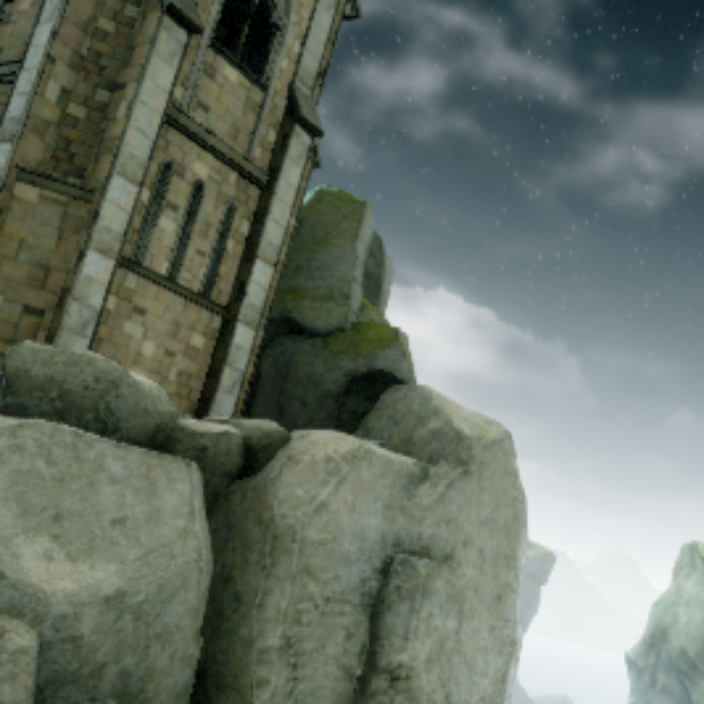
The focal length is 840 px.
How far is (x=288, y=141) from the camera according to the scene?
73.3 ft

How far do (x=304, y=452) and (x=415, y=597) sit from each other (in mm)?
3913

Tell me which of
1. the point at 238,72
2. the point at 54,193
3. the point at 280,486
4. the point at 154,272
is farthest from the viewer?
the point at 238,72

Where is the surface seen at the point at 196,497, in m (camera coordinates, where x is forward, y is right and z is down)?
(15.86, -2.67, 2.70)

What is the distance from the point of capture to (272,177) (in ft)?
73.3

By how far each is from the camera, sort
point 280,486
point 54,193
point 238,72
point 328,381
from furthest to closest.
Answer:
1. point 328,381
2. point 238,72
3. point 54,193
4. point 280,486

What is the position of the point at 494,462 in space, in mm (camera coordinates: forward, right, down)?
(20730, 3658, 2828)

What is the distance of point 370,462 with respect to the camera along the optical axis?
18.0m

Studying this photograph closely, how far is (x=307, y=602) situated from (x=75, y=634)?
4456 millimetres

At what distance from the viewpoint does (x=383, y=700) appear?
56.5ft

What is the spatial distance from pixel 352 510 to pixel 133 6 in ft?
38.8

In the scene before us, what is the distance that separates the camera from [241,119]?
21.9m

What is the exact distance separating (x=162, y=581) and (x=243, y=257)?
31.2 ft

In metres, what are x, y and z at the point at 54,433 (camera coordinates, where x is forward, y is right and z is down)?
(15.40, -4.86, 1.48)

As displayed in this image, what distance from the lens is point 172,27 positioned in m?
19.7

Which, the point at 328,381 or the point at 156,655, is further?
the point at 328,381

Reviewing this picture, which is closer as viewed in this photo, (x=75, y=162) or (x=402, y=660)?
(x=402, y=660)

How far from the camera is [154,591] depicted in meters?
14.7

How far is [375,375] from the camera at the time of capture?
24.2 meters

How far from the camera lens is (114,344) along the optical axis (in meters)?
19.6

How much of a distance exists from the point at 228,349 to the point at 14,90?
22.1ft

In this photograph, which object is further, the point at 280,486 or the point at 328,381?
the point at 328,381

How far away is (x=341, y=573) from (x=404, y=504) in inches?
91.2
